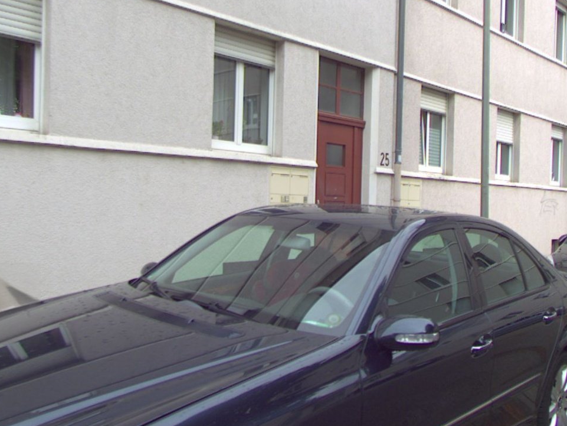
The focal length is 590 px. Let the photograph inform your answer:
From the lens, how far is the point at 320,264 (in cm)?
370

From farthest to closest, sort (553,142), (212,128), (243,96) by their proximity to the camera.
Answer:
(553,142), (243,96), (212,128)

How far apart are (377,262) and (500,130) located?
9.29 m

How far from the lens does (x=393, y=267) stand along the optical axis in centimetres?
444

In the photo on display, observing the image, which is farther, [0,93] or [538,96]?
[538,96]

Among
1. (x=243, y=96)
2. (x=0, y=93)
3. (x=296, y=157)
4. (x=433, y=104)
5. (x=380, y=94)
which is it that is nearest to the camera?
(x=0, y=93)

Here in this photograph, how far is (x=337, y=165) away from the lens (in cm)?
890

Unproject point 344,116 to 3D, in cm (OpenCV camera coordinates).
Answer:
(92, -141, 890)

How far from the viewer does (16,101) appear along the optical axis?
5836 mm

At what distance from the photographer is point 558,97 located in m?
14.7

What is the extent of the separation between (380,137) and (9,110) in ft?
18.4

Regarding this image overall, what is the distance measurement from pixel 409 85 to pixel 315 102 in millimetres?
2491

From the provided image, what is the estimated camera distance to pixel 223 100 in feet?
25.5

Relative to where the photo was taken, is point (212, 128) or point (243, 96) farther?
point (243, 96)

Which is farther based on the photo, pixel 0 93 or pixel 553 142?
pixel 553 142

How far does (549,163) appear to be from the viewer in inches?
571

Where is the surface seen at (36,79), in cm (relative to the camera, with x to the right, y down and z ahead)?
(-239, -123, 551)

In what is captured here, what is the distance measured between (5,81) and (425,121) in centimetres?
761

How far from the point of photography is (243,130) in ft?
24.6

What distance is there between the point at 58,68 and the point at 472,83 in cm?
848

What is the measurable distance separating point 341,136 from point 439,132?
3.24 metres

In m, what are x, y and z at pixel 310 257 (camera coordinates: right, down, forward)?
(0.17, 0.28, 3.80)

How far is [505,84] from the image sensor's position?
12.6m
